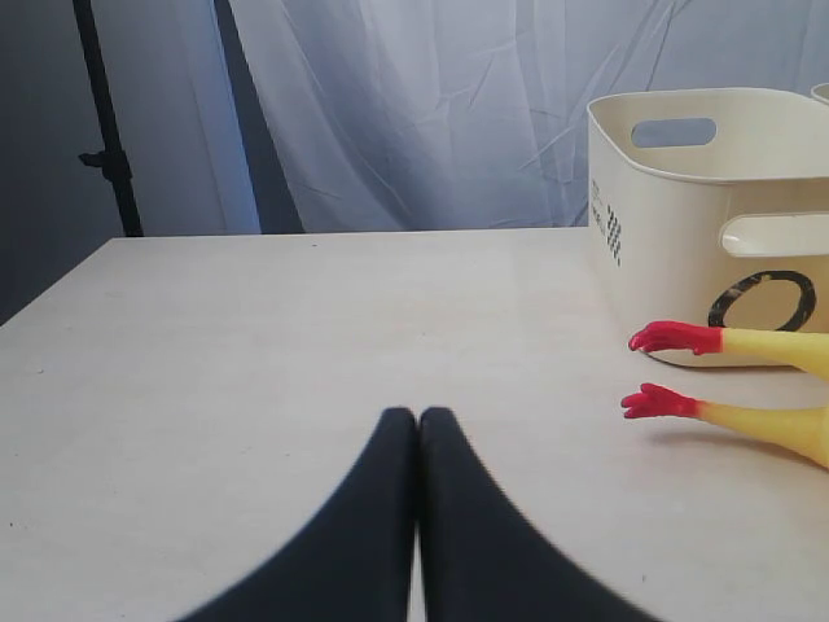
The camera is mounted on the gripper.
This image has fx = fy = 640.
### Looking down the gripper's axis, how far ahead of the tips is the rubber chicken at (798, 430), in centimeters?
19.8 cm

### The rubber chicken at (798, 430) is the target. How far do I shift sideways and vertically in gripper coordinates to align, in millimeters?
right: 207 mm, then down: 127 mm

